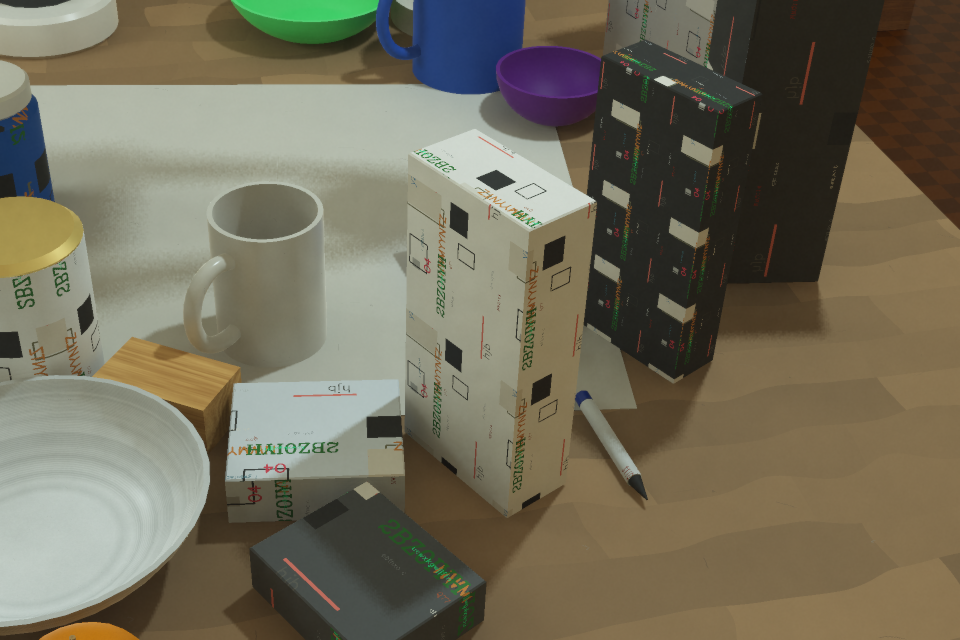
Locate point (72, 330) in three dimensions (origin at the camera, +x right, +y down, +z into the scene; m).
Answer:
(-0.216, 0.006, 0.704)

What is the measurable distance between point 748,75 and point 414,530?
341 millimetres

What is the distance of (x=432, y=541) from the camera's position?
638 millimetres

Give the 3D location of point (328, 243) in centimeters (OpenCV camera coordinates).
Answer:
(-10.2, -5.1, 89.2)

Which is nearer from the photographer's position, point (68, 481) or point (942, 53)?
point (68, 481)

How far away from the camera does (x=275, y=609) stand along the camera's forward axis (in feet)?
2.08

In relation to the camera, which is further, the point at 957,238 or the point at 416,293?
the point at 957,238

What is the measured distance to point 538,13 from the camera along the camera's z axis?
3.980ft

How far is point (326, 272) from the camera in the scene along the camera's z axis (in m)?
0.86

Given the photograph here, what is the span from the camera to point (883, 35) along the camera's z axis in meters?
3.31

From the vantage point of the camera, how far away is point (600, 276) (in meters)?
0.80

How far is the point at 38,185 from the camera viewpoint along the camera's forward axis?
0.87 metres

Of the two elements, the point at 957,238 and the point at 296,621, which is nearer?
the point at 296,621

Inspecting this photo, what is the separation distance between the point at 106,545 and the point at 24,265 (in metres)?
0.15

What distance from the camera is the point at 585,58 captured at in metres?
1.06

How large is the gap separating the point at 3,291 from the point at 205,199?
27.5 cm

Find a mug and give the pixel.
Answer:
(262, 276)

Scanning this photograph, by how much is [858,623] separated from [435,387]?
0.24 metres
